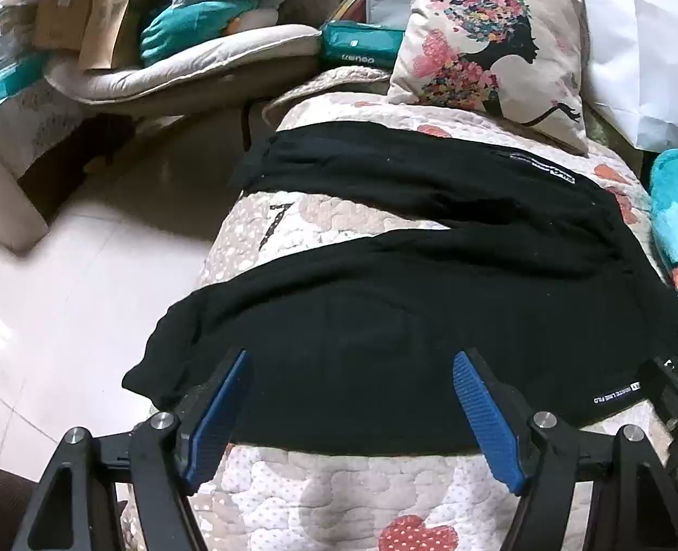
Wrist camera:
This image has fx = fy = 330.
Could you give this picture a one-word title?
Laundry
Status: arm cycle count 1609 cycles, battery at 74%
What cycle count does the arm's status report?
1609 cycles
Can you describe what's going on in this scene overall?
A pair of black pants is laid out on a bed with a pale, patterned quilted cover, and two gripper fingers with blue pads reach in from the bottom. A decorative pillow with a floral design sits at the back, and various household items are piled around a tiled floor.
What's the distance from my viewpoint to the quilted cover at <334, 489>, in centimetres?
16.0 centimeters
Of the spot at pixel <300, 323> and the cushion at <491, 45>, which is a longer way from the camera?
the cushion at <491, 45>
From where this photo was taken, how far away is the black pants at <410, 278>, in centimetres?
25.7 centimeters
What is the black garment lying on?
A quilted bedspread
